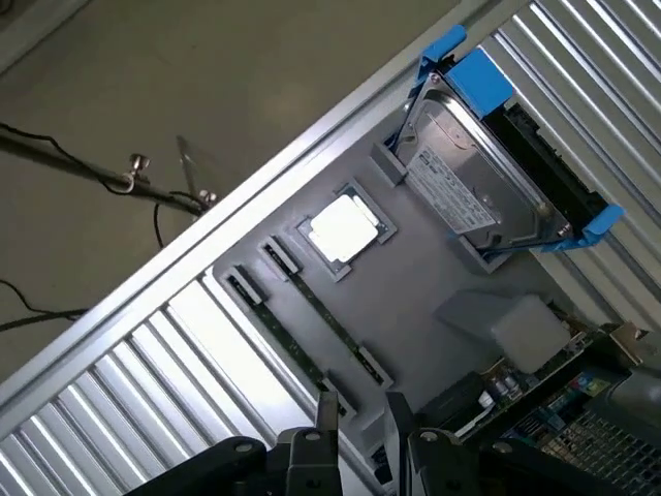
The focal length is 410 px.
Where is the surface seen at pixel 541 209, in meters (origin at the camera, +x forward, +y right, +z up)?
(0.182, 0.096, 0.020)

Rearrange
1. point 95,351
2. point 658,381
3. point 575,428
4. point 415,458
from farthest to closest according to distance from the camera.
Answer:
point 95,351 → point 575,428 → point 658,381 → point 415,458

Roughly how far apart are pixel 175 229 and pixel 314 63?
648mm

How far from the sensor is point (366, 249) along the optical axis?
325mm

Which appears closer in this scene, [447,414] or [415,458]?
[415,458]

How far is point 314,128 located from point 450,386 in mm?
229

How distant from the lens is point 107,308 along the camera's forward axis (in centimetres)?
33.7

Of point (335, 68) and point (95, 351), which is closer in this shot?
point (95, 351)

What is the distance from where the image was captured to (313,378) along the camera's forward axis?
0.307 m

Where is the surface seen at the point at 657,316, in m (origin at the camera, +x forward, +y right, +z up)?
(0.325, 0.265, -0.052)

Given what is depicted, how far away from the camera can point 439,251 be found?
32.4 cm

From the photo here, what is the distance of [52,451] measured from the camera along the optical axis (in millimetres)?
335

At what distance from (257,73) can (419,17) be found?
517mm

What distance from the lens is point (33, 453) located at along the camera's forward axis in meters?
0.336

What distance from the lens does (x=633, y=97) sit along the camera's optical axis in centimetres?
33.4

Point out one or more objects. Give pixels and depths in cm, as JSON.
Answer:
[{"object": "blue caddy", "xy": [479, 83], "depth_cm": 17.5}, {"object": "processor chip", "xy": [341, 230], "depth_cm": 31.3}, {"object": "ram", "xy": [290, 339], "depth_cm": 32.1}, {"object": "grey tray", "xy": [434, 269], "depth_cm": 32.4}]

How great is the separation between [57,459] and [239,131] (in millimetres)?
1035

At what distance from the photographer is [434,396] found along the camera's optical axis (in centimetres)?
32.0
